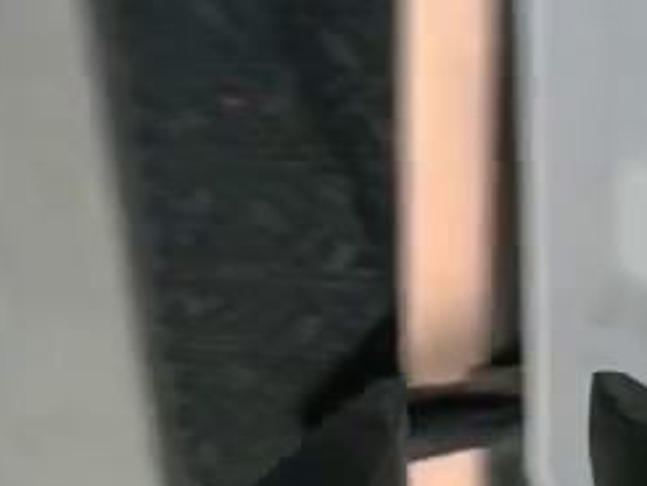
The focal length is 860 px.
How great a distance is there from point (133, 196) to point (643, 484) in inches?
21.93

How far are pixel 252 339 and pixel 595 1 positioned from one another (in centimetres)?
44.4

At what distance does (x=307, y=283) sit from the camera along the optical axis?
0.58m

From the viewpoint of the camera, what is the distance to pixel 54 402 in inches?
60.52

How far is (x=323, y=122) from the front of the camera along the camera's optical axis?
54.0cm

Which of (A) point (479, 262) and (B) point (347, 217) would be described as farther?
(B) point (347, 217)

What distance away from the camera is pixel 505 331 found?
0.746ft

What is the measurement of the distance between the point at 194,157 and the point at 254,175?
0.04m

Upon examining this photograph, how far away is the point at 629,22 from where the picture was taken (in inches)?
7.94

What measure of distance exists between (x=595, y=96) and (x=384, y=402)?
0.448ft

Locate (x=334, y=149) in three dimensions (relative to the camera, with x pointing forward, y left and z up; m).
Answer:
(0.543, -0.008, 0.059)

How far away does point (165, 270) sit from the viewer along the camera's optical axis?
622mm

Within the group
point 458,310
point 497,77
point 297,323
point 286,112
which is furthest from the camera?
point 297,323

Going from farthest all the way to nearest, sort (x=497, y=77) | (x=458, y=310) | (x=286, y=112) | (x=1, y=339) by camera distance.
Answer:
(x=1, y=339), (x=286, y=112), (x=458, y=310), (x=497, y=77)

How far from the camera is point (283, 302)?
0.59 m

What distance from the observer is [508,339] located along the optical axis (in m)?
0.23

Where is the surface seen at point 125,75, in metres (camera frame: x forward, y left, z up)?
(0.585, 0.129, 0.110)

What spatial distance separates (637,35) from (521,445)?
0.11 meters

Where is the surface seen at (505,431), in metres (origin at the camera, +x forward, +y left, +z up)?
(0.228, -0.050, -0.051)

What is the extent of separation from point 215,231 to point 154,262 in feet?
0.19

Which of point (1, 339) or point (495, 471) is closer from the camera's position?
point (495, 471)

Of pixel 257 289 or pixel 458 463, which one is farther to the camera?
pixel 257 289

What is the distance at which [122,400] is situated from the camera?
4.835 ft
